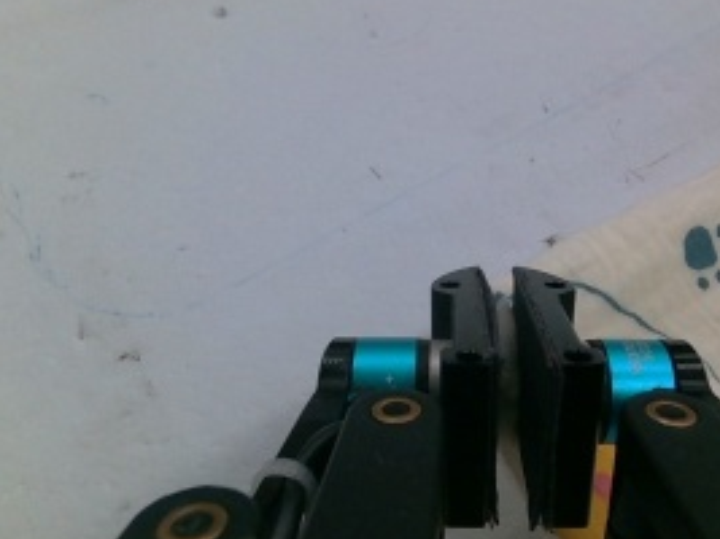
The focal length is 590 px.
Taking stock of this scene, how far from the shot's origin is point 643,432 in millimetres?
62

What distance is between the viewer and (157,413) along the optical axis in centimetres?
14.0

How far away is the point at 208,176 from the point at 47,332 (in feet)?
0.201

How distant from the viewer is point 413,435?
2.53 inches

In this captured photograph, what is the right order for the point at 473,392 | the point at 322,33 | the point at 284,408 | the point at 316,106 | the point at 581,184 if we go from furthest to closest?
the point at 322,33 → the point at 316,106 → the point at 581,184 → the point at 284,408 → the point at 473,392

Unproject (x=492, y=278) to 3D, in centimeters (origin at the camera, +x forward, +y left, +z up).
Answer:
(15.8, -3.6, -0.3)

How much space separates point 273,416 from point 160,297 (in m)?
0.046

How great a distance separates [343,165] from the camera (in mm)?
185

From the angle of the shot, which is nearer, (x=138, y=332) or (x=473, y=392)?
(x=473, y=392)

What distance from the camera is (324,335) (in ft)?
0.492

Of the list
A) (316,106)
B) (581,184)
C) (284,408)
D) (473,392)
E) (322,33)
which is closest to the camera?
(473,392)

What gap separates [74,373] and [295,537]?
10.7 cm

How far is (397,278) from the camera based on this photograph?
0.522 feet

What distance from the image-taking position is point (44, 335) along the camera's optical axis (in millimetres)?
154

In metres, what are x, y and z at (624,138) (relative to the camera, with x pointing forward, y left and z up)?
(0.188, -0.089, 0.044)

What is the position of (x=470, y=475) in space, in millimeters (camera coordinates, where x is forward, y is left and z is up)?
(77, -15, -28)

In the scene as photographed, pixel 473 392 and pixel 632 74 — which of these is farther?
pixel 632 74

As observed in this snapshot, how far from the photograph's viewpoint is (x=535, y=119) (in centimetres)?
19.4

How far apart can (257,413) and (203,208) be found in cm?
6.6

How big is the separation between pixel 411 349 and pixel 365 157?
114mm

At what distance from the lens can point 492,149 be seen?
0.187m

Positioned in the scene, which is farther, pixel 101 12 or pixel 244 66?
pixel 101 12

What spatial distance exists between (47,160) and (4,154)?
1.3 cm
